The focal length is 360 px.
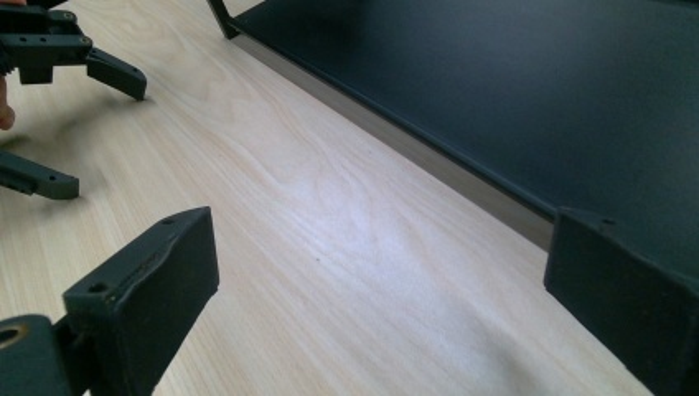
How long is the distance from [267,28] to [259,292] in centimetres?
20.7

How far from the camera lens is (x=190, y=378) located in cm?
14.4

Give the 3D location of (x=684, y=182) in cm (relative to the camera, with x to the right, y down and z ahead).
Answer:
(13.6, -0.6, 14.4)

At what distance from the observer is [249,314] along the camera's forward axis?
6.18 inches

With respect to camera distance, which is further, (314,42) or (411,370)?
(314,42)

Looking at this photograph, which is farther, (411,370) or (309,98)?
(309,98)

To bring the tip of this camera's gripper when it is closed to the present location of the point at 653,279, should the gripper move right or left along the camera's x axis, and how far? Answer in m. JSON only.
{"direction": "right", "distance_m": 0.048}

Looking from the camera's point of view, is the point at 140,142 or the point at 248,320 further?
the point at 140,142

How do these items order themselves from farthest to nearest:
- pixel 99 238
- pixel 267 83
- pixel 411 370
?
1. pixel 267 83
2. pixel 99 238
3. pixel 411 370

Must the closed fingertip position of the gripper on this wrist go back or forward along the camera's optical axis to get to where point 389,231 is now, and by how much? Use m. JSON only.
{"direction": "forward", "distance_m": 0.055}

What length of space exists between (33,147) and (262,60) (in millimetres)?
174

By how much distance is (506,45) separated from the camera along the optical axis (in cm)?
21.5

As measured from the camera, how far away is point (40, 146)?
253mm

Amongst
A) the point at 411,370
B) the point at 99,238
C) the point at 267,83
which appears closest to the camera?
the point at 411,370

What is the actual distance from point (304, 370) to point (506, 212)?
0.365 feet

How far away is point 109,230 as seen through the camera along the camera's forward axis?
0.20 m

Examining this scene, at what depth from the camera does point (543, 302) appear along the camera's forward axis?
0.14 metres

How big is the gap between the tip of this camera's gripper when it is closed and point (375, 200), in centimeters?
6.6

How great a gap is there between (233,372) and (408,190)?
112mm

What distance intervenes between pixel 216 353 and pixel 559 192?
0.16 meters

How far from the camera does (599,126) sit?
16.8cm

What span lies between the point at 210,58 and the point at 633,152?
0.28 meters

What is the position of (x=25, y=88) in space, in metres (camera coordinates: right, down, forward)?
(-0.281, -0.095, 0.310)

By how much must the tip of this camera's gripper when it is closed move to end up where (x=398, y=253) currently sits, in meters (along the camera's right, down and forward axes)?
(0.013, 0.018, 0.048)

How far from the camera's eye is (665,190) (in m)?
0.14

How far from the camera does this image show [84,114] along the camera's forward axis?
0.27m

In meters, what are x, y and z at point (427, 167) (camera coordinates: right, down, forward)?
(0.041, -0.016, 0.187)
